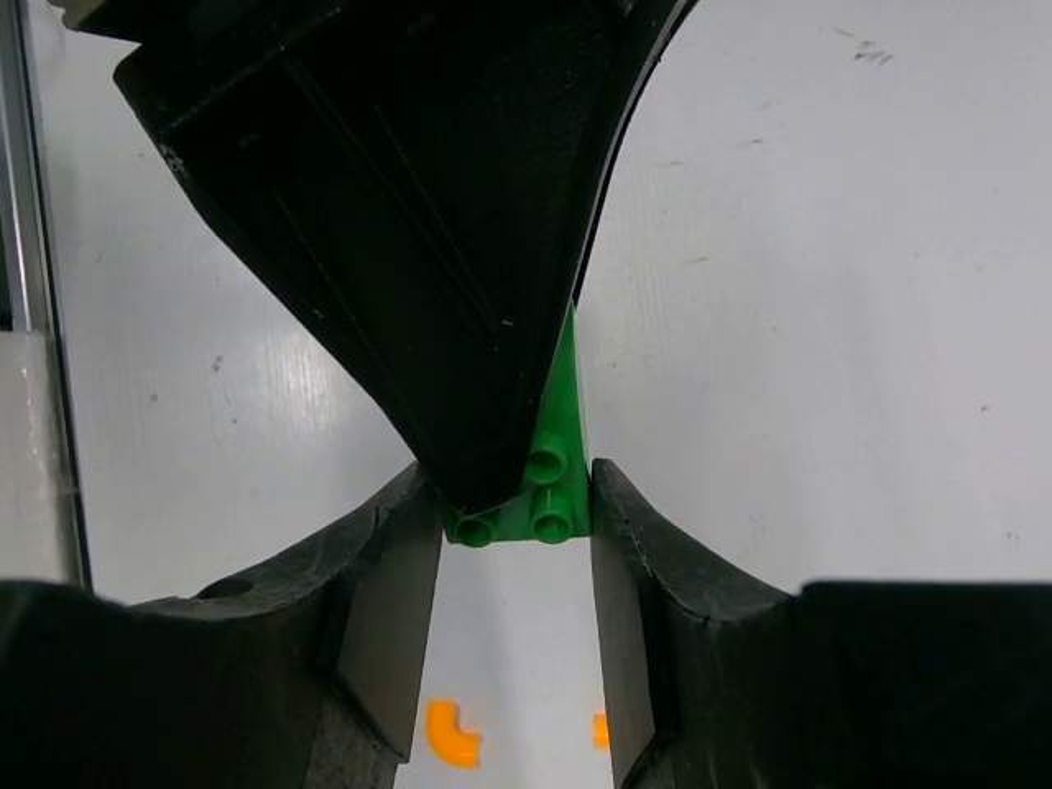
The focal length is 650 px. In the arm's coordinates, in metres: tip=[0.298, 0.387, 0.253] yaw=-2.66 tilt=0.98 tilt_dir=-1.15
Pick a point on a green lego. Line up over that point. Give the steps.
Green lego: at (549, 508)
Spot straight below the gripper: (516, 470)
Offset right in the picture: about 0.007 m
Offset up in the picture: about -0.007 m
Picture right, in the arm's axes = (cos(yaw), sin(yaw)) = (cos(-2.66), sin(-2.66)) = (-0.886, -0.463)
Picture up, in the arm's axes = (-sin(yaw), cos(yaw)) = (0.463, -0.886)
Move = offset right * picture right + offset up * picture up = 0.007 * (-0.886, -0.463) + (-0.007) * (0.463, -0.886) = (-0.009, 0.003) m
Goal = tip + move = (0.298, 0.387) + (-0.009, 0.003) = (0.289, 0.390) m
Distance to move = sqrt((-0.009)^2 + 0.003^2) = 0.009 m
Lined up before the move (within 0.02 m)? 0.009 < 0.02, so yes
